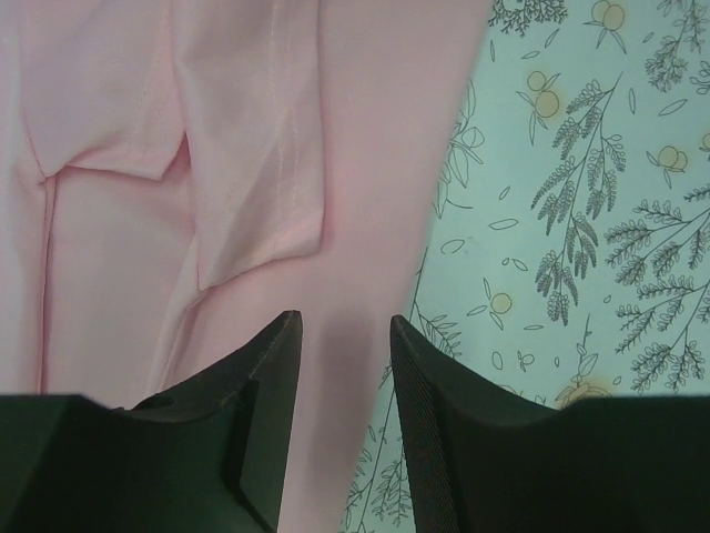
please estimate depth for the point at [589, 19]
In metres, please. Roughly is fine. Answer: 0.19 metres
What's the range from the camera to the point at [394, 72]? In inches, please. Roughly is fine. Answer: 7 inches
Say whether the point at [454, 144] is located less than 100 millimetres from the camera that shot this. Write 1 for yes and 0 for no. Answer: 0
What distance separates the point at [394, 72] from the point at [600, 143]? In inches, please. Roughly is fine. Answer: 4 inches
